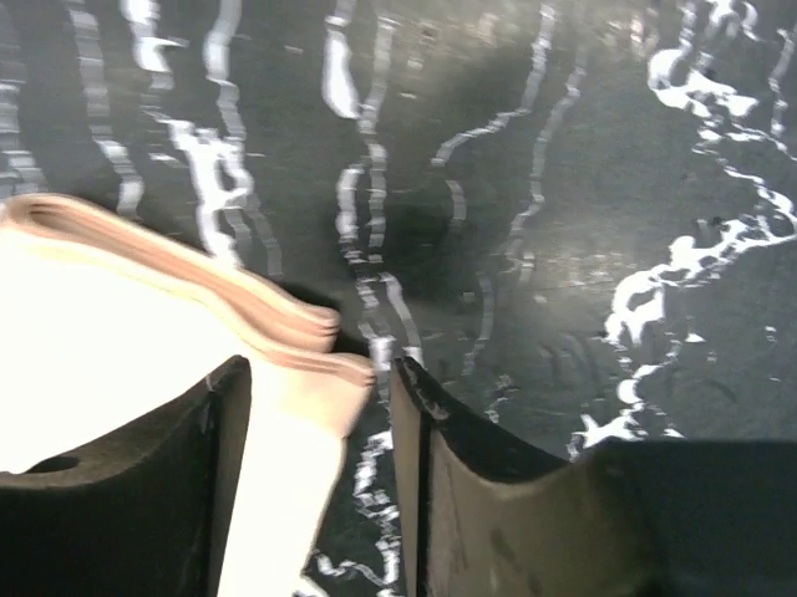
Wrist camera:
Operator: How far should you strafe to line up with the tan cloth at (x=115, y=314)?
Robot: That's 8.4 centimeters left.
Operator: How far does the hand have to reach forward to get level with the tan cloth?
Robot: 5.4 centimeters along the approach axis.
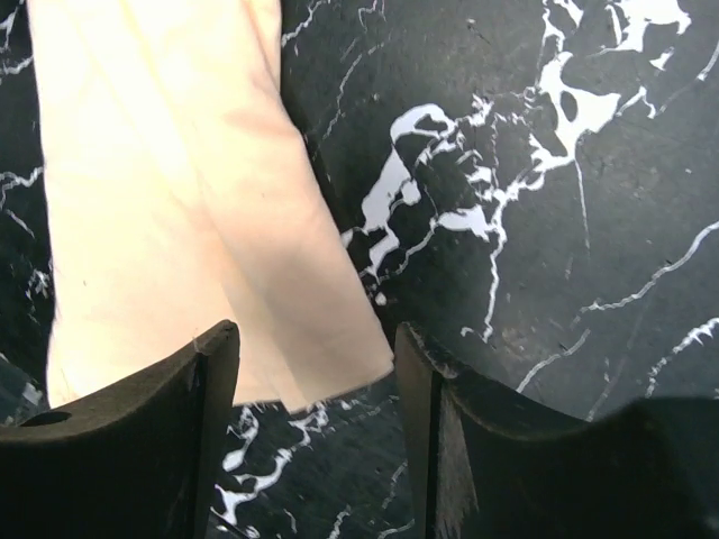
Operator: How far should you strafe to line up with the tan cloth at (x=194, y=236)?
Robot: That's 4.9 centimeters left.
Operator: How far does the hand have to reach forward to get level with the tan cloth?
Robot: 5.4 centimeters along the approach axis.
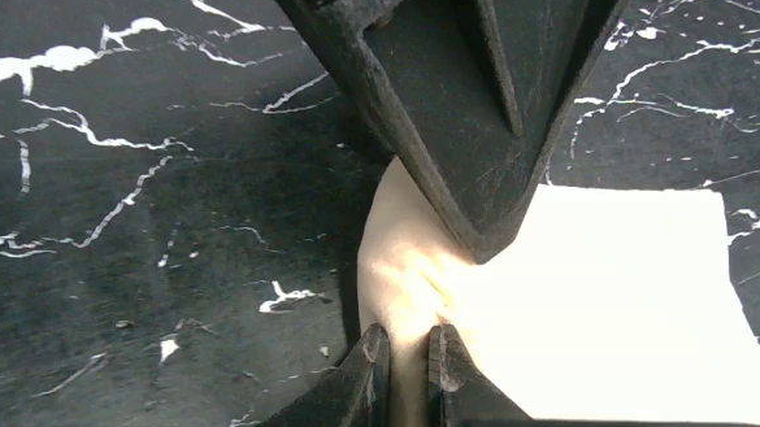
Operator: How far should you strafe to line up with the tan cloth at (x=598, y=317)?
Robot: That's 5.8 centimeters right.
Operator: How far does the hand have to reach forward to get level with the tan cloth?
Robot: 2.0 centimeters along the approach axis.
